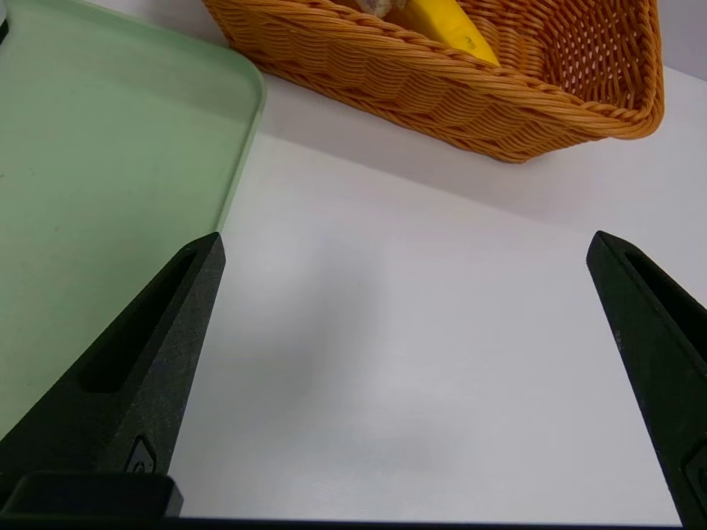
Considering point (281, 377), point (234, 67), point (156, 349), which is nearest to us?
point (156, 349)

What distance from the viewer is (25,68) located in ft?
0.91

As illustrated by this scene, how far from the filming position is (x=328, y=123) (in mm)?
315

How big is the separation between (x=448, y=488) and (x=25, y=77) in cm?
32.3

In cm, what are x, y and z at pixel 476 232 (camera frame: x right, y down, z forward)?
(8.0, -2.1, 30.8)

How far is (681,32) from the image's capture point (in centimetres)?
40.9

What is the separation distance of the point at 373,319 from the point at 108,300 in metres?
0.14

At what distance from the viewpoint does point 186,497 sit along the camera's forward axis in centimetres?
21.3

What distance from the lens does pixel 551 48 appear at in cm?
37.2

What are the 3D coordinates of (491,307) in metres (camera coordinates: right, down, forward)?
(0.084, 0.026, 0.289)

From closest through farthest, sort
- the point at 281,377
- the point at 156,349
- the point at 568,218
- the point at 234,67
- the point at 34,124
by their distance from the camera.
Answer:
the point at 156,349, the point at 281,377, the point at 34,124, the point at 234,67, the point at 568,218

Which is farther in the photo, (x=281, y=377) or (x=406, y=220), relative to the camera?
(x=406, y=220)

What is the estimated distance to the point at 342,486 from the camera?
0.754 ft

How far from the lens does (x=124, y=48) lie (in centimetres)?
29.7

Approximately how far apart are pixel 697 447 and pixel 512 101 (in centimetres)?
21.0

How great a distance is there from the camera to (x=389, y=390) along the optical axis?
0.25 meters

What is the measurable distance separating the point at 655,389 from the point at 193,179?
248 millimetres

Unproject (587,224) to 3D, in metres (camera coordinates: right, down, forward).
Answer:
(0.166, -0.028, 0.334)

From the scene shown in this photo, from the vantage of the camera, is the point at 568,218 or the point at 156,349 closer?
the point at 156,349

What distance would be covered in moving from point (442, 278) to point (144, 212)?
0.17 m

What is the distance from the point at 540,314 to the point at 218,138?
224mm

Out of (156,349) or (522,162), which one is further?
(522,162)

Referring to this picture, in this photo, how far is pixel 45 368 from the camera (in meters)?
0.22
